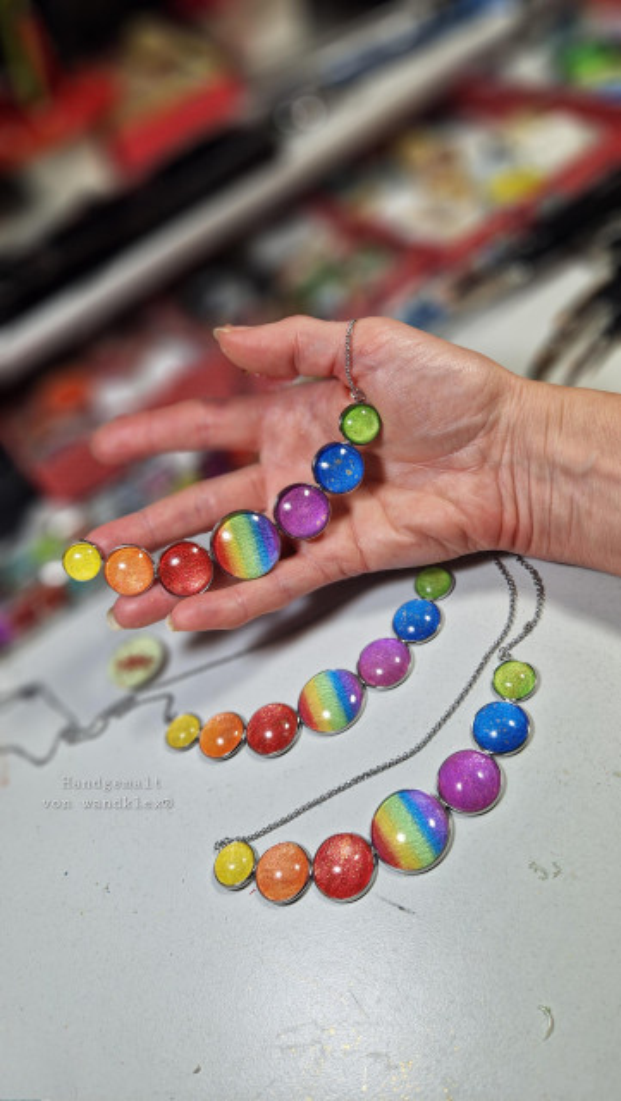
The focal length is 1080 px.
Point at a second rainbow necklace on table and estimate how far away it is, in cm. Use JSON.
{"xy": [403, 811], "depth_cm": 32.9}
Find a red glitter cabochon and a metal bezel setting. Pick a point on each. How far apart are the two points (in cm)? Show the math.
Red glitter cabochon: at (344, 867), depth ≈ 32.5 cm
Metal bezel setting: at (439, 857), depth ≈ 32.2 cm
Difference across the image ≈ 2.8 cm
Depth difference = 32.5 - 32.2 = 0.3 cm
Distance = √(difference across the image² + depth difference²) = √(2.8² + 0.3²) = 2.8 cm
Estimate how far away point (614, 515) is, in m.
0.349
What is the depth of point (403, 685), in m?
0.361
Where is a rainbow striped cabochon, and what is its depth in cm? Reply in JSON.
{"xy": [411, 831], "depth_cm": 32.5}
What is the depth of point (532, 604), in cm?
36.4
